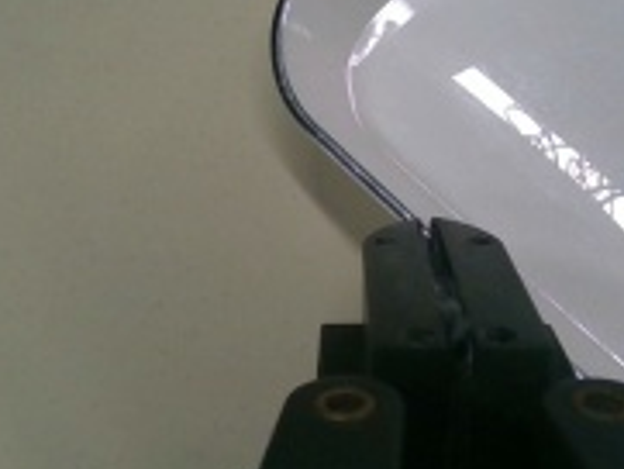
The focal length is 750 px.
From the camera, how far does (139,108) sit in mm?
164

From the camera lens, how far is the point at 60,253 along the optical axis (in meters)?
0.16

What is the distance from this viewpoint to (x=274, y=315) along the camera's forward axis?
5.29 inches

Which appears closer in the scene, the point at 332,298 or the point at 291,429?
the point at 291,429

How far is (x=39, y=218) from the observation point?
161 mm

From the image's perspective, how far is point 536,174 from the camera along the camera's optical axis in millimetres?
127

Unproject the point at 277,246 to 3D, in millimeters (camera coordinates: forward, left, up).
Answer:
(140, 6, -2)

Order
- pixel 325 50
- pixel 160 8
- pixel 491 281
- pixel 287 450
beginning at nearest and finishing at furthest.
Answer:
pixel 287 450
pixel 491 281
pixel 325 50
pixel 160 8

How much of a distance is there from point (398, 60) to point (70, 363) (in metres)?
0.09

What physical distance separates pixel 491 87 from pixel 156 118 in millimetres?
70

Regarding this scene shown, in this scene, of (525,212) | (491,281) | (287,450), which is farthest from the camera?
(525,212)

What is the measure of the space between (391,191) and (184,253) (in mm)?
48

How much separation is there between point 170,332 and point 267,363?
2.1 centimetres

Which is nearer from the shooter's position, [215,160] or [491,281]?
[491,281]

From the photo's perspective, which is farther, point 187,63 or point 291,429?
point 187,63

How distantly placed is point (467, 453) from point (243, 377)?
62 mm

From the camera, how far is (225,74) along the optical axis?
0.524 feet

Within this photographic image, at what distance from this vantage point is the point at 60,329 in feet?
0.49

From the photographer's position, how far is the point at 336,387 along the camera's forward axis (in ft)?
0.25

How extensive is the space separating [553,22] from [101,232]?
9.7cm

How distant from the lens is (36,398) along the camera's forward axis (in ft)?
0.47

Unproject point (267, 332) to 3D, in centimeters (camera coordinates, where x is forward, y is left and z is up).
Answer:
(13.4, 0.8, -1.7)

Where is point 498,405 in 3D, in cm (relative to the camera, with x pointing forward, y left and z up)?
(7.6, -1.9, -1.8)
